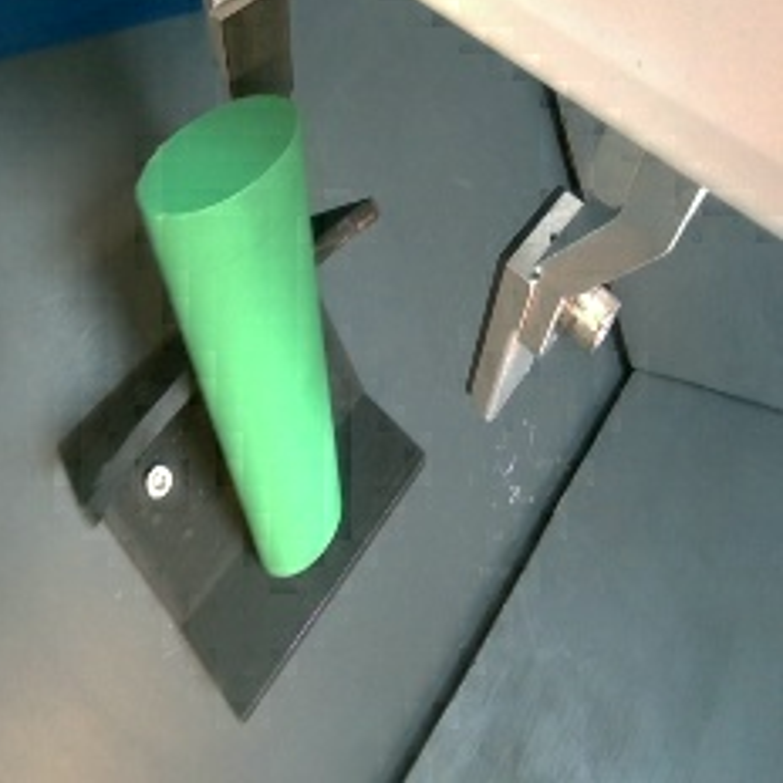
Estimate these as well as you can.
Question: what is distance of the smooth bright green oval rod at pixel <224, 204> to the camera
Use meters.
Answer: That's 0.117 m.

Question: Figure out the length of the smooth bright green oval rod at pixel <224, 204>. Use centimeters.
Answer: Around 14.9 cm, longest side.

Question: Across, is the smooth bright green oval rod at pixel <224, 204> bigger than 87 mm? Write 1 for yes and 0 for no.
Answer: 0

